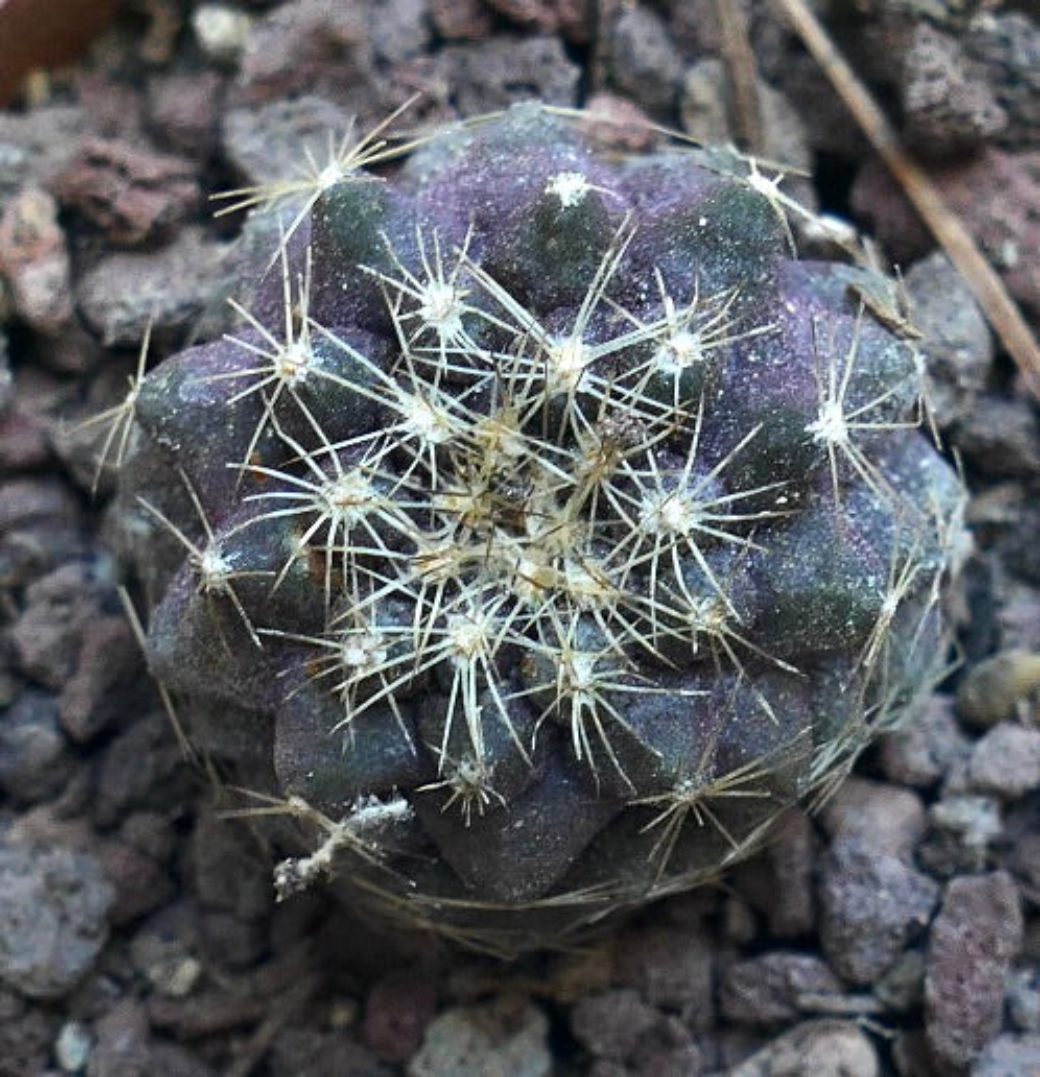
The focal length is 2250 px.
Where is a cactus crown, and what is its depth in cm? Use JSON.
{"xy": [539, 524], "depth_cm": 12.7}
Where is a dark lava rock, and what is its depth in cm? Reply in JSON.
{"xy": [970, 965], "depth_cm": 14.7}
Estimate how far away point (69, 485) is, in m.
0.164
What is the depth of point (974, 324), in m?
0.159
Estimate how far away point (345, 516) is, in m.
0.126
